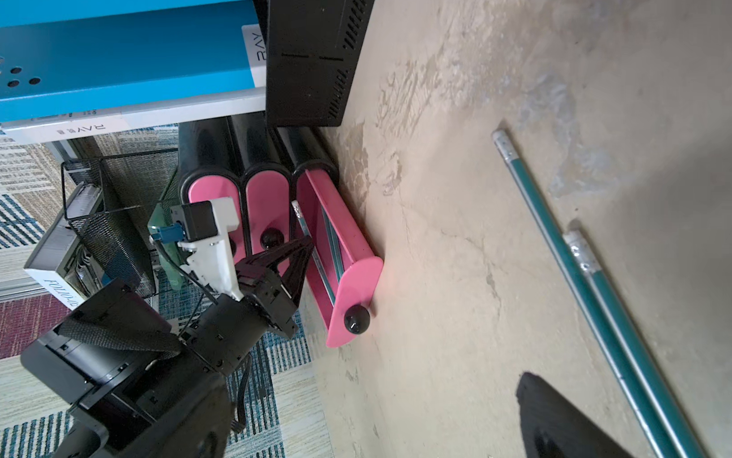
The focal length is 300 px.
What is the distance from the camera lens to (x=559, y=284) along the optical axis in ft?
0.493

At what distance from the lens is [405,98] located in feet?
0.799

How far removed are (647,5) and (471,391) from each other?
0.223m

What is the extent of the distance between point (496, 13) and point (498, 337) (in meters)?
0.176

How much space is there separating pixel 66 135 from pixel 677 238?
1.480 ft

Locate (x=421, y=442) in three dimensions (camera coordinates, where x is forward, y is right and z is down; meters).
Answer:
(0.309, 0.057, 0.201)

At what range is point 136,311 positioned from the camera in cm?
24.9

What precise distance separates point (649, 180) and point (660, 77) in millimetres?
34

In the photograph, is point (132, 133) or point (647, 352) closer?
point (647, 352)

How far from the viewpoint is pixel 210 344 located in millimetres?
277

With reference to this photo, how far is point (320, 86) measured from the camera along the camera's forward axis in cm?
31.8

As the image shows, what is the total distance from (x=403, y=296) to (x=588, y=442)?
0.231 m

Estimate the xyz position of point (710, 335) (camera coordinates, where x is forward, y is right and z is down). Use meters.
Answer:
(0.103, 0.120, 0.035)

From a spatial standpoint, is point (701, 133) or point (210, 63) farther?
point (210, 63)

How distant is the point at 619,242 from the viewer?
124 millimetres

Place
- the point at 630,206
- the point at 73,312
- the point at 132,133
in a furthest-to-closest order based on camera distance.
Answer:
the point at 132,133 → the point at 73,312 → the point at 630,206

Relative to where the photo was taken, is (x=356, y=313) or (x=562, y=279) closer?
(x=562, y=279)

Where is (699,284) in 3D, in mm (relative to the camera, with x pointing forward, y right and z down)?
(104, 117, 18)

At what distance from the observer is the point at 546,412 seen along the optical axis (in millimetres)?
81

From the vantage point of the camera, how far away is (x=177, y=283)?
0.723 metres

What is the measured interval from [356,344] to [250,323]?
189 mm

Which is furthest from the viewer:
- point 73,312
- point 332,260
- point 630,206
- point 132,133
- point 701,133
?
point 132,133

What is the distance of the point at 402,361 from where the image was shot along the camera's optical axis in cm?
31.8
